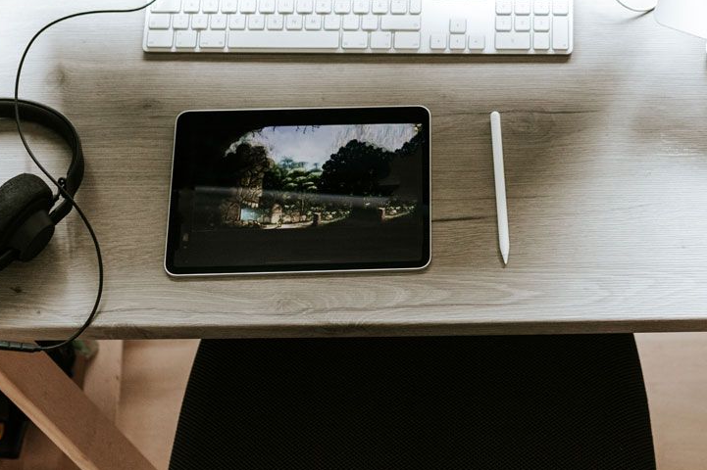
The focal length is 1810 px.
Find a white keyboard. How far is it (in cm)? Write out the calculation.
Pixel: (360, 5)
Opposite edges: (148, 9), (572, 5)
Apparent span = sqrt((572 - 148)**2 + (9 - 5)**2) = 424 px
True span ~ 41.2 cm
Distance from the camera = focal length * true span / apparent span = 1810 * 41.2 / 424 = 175.9 cm
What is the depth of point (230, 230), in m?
1.64
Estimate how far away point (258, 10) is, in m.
1.75
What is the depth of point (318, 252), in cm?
163.0
